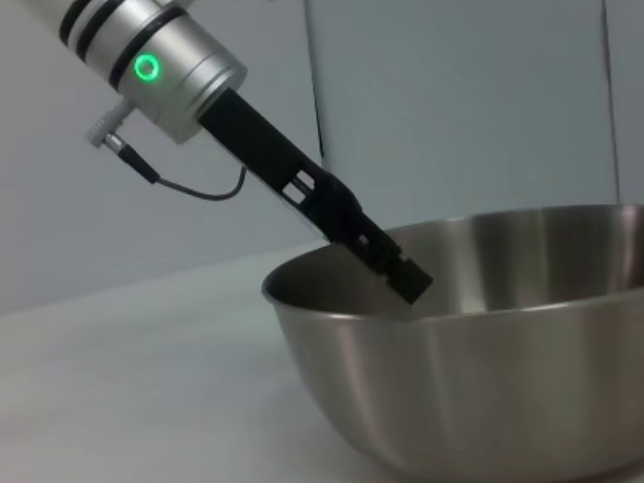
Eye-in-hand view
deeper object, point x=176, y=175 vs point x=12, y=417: Point x=176, y=175
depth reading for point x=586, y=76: 73.2 centimetres
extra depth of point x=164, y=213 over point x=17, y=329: 12.5 centimetres
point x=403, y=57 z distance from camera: 89.8 centimetres
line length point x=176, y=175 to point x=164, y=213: 3.8 centimetres
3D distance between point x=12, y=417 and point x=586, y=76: 46.5 centimetres
